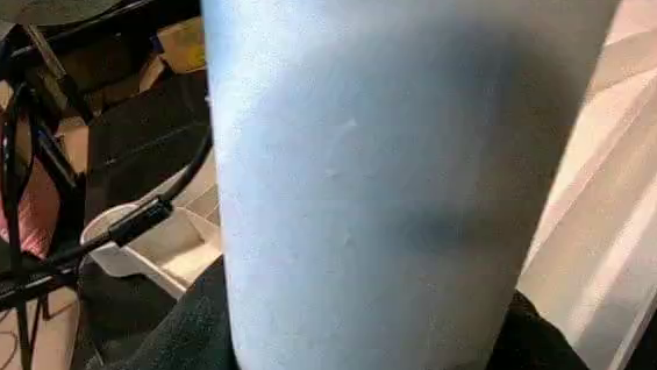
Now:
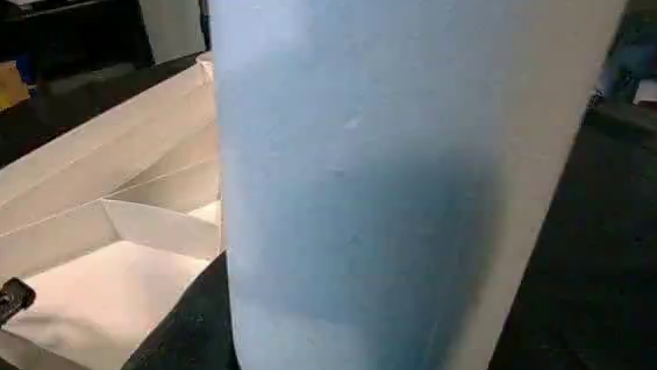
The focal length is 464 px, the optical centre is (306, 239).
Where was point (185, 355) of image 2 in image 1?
on the gripper
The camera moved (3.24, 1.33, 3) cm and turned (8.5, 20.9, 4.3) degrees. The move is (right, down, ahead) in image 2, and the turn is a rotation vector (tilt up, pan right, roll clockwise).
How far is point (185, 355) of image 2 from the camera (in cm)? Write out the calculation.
Same point in image 1: it moves with the camera, so can't triangulate
Depth by eye ≈ 6.9 cm
